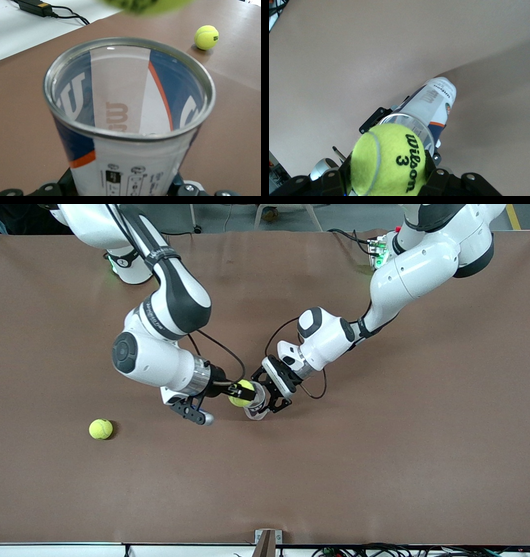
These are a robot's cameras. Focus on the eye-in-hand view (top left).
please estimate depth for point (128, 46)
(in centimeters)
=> ~13.5 centimeters
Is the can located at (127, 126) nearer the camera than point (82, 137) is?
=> No
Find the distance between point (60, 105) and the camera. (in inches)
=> ~4.3 inches
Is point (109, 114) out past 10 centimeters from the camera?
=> Yes
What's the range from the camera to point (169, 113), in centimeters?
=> ~14.3 centimeters
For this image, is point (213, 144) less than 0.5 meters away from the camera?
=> Yes
